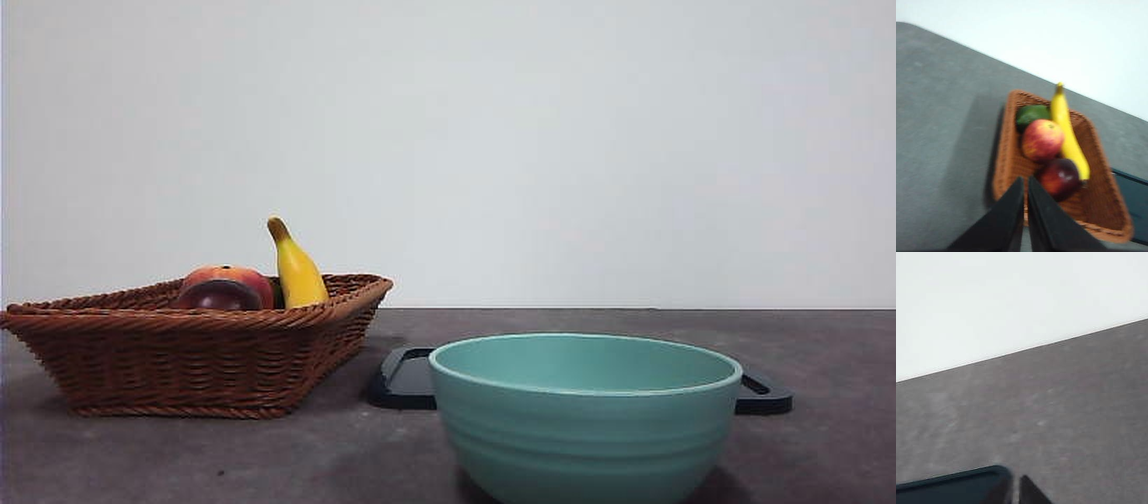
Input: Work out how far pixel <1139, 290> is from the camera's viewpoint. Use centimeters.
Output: 71.2 centimetres
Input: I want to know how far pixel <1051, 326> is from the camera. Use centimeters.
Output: 74.7 centimetres
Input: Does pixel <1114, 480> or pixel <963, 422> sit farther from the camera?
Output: Pixel <963, 422>
